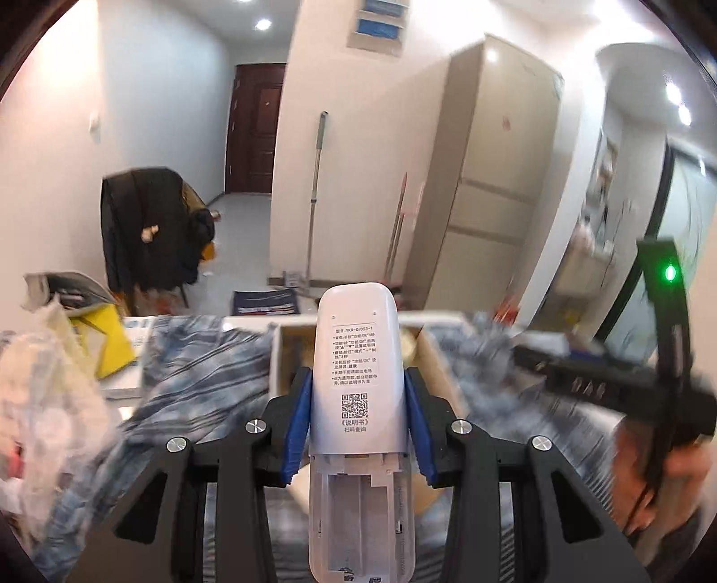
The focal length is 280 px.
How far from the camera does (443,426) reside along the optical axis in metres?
0.076

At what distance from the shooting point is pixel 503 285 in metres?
1.530

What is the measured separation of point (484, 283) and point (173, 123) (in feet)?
9.968

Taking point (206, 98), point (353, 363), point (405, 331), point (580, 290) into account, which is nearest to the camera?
point (353, 363)

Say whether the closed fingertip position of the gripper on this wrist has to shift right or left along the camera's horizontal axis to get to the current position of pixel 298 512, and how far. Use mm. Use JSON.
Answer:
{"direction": "left", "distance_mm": 64}

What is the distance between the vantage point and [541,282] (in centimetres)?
163.2

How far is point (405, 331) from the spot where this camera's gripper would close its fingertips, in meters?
0.330

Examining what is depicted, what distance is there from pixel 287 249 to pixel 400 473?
1.799 m

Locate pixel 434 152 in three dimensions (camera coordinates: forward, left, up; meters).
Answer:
(1.448, -0.461, 0.913)

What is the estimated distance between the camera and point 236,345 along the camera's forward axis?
1.230 ft

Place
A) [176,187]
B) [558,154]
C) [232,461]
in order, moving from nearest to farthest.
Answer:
1. [232,461]
2. [176,187]
3. [558,154]

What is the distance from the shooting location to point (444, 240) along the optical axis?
1336 mm

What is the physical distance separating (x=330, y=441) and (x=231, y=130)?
458.5 cm

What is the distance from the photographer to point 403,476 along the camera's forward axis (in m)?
0.087

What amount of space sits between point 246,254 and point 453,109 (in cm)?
194.0

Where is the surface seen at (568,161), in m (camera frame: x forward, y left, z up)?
(1.149, -1.289, 0.865)

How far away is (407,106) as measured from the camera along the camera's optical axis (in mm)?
1315

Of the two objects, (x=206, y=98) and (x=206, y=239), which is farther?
(x=206, y=98)

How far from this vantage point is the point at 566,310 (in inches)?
91.18

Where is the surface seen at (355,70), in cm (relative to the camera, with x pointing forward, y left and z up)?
(116.6, 1.9, 133.8)

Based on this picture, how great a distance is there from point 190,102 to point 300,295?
254.8 centimetres

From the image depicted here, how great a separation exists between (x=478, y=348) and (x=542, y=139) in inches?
51.36

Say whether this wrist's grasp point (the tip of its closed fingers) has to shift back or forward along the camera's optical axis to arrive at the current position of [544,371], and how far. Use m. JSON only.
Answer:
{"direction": "forward", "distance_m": 0.021}

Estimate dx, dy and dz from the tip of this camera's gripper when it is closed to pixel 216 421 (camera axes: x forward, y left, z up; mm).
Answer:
(149, 172, -109)

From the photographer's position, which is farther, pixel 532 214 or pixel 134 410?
pixel 532 214

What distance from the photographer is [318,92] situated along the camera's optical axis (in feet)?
4.032

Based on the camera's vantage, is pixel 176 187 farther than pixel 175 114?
No
